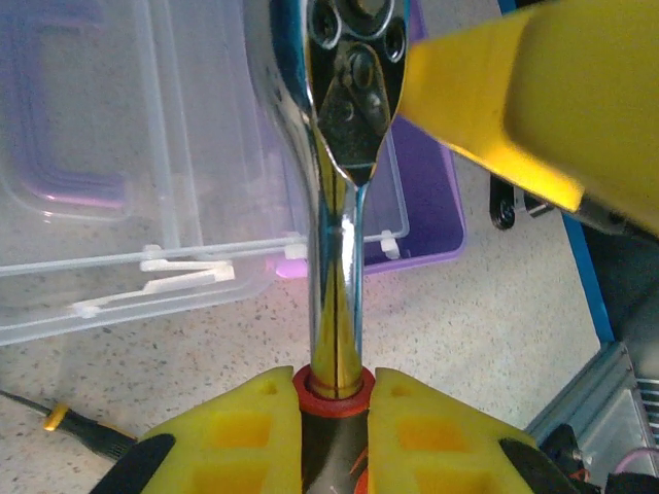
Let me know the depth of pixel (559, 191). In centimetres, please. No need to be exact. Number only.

11

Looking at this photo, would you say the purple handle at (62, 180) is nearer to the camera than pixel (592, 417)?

Yep

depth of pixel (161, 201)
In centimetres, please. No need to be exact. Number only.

26

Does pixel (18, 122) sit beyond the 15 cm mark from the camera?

Yep

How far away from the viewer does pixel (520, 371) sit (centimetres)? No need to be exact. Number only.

46

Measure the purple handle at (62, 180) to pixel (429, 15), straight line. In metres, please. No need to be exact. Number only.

0.43

